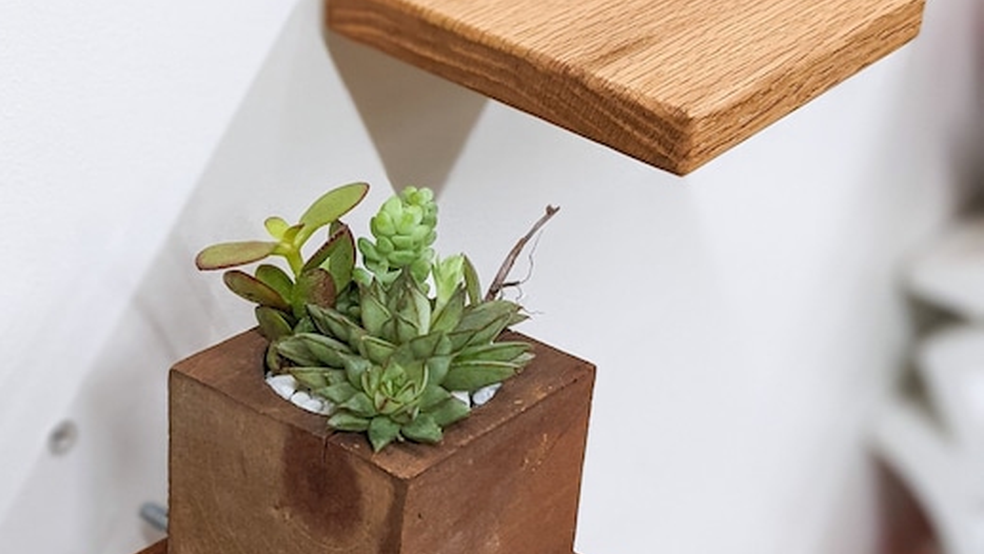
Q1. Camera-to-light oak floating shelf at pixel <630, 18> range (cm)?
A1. about 77.3 cm

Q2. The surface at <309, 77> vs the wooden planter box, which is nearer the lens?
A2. the wooden planter box

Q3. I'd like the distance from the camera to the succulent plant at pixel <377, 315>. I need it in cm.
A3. about 68.5 cm

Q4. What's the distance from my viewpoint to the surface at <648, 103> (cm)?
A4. about 71.5 cm

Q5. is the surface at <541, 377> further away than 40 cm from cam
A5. yes

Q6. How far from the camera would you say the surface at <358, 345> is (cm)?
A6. about 68.4 cm

